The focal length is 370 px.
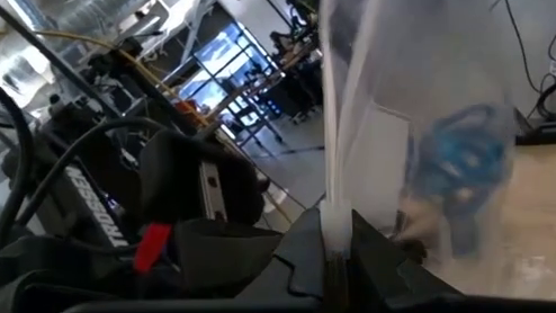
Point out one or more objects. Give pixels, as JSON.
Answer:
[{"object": "clear bag", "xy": [422, 130]}]

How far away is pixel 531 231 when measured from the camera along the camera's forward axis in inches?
13.84

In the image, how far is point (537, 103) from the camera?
1673 mm

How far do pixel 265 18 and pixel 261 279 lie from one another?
4.923 meters

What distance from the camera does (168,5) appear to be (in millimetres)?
4581

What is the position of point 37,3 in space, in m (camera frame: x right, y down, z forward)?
(-2.212, -1.402, 3.456)

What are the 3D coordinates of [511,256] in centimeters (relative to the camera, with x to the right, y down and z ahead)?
(22.9, 9.8, 34.7)

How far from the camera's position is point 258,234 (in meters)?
0.149

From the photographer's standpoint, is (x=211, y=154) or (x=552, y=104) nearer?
(x=211, y=154)

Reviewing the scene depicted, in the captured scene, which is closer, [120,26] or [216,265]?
[216,265]

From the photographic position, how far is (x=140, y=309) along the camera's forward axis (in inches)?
1.43

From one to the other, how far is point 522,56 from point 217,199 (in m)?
2.503

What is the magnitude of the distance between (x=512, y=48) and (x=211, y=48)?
11.318ft

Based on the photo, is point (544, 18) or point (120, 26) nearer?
point (544, 18)

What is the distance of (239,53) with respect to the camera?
185.98 inches

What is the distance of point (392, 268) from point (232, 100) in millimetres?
4683

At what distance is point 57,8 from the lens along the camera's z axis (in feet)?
12.030

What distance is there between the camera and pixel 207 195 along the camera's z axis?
18.4cm
